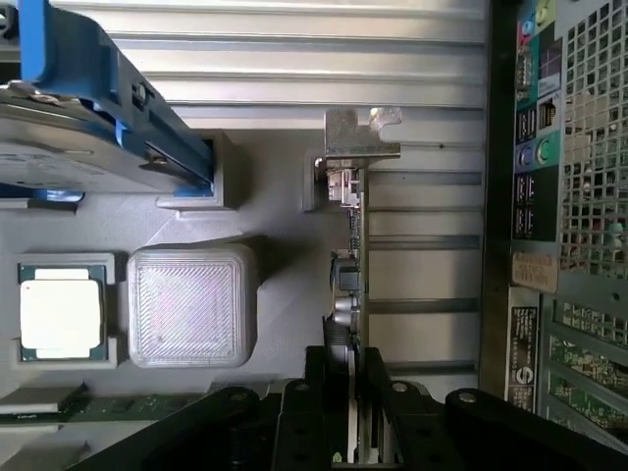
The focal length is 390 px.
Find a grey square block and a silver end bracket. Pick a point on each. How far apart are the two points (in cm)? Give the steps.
Grey square block: pixel (191, 305), depth ≈ 8.4 cm
Silver end bracket: pixel (359, 136), depth ≈ 12.7 cm
Difference in the image plane ≈ 6.4 cm
Depth difference = 12.7 - 8.4 = 4.3 cm
Straight-line distance = sqrt(difference in the image plane^2 + depth difference^2) = sqrt(6.4^2 + 4.3^2) = 7.7 cm
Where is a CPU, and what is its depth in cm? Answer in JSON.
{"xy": [60, 312], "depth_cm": 20.6}
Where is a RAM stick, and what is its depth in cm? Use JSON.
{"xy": [98, 408], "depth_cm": 21.3}
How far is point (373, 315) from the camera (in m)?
0.235
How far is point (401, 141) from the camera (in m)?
0.231
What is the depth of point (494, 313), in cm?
22.0
